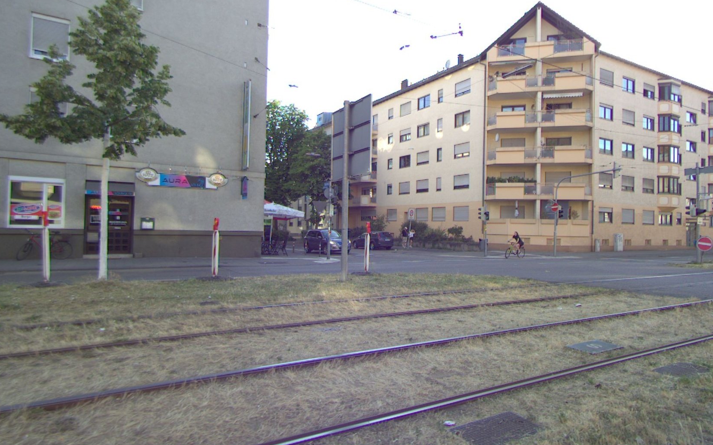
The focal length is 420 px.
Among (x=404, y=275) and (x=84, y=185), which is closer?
(x=404, y=275)

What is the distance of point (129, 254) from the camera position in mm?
16788

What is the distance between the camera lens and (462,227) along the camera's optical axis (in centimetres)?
3796

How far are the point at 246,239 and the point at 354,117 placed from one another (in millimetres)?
11818

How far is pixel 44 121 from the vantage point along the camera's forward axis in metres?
7.22

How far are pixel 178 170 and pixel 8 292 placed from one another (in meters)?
12.3

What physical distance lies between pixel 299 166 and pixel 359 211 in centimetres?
1141

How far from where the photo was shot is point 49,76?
6.96 metres

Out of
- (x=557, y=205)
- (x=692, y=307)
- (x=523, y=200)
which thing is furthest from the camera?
(x=523, y=200)

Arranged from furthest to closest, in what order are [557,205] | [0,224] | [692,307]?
[557,205] → [0,224] → [692,307]

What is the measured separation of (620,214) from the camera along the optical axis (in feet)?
119

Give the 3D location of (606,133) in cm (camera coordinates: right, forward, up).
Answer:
(2098, 3526, 720)

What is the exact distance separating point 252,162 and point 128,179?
17.4 feet

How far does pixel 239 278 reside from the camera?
9.59m

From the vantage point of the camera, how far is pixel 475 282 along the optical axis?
10015 millimetres

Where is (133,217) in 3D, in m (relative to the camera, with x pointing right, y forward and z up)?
(-9.33, 17.94, 0.18)

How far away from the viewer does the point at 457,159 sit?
127 ft

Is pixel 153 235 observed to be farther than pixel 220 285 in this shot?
Yes

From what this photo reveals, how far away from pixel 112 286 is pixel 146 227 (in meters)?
11.2

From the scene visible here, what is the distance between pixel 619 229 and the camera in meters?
36.3

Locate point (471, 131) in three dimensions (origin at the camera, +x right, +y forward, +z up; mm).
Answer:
(10164, 37156, 7703)

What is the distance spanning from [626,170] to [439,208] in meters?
16.4

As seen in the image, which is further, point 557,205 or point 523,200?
point 523,200
